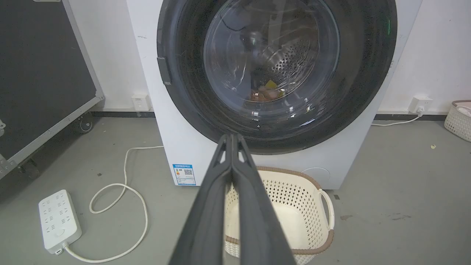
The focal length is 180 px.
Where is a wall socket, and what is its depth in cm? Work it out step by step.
Location: (421, 101)
Endpoints: (411, 101), (428, 109)
Size in the image = sqrt((428 - 411)^2 + (109 - 101)^2) = 19 px
True size ≈ 11.1 cm
Depth = focal length * true size / size in the image = 180 * 11.1 / 19 = 105.2 cm
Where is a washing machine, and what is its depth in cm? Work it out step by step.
Location: (269, 70)
Endpoints: (149, 94), (383, 94)
Size in the image = 383 - 149 = 234 px
True size ≈ 61.0 cm
Depth = focal length * true size / size in the image = 180 * 61.0 / 234 = 46.9 cm
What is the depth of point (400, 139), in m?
0.945
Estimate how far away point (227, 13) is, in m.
0.390
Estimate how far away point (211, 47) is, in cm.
42.9
